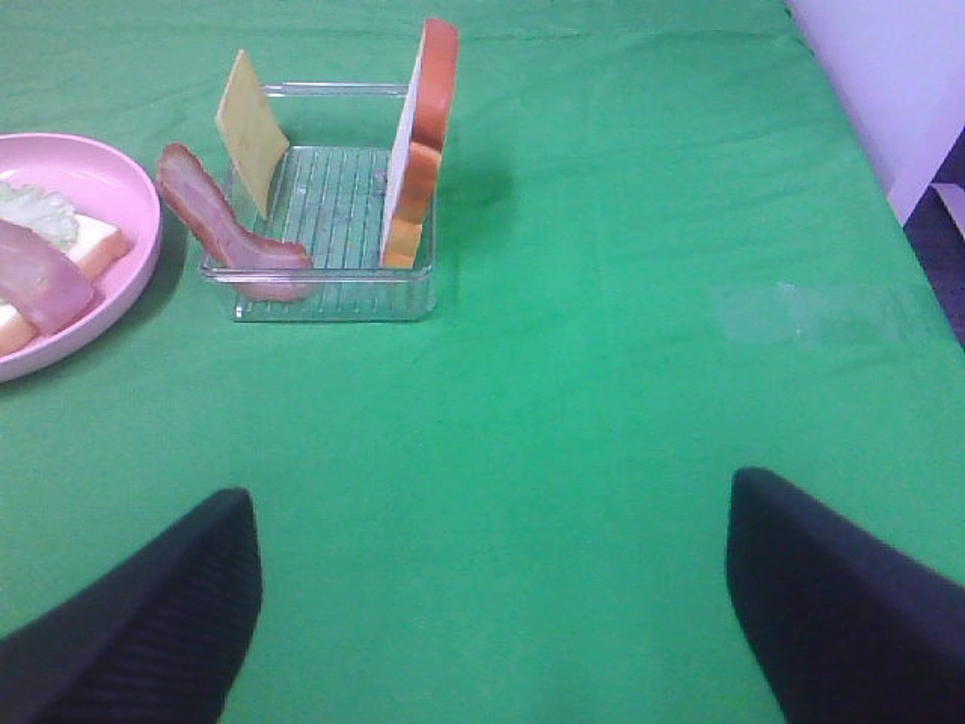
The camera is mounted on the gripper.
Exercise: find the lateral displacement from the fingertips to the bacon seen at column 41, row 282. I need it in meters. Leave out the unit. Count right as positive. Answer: -0.248
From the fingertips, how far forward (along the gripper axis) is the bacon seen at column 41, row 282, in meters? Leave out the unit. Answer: 0.325
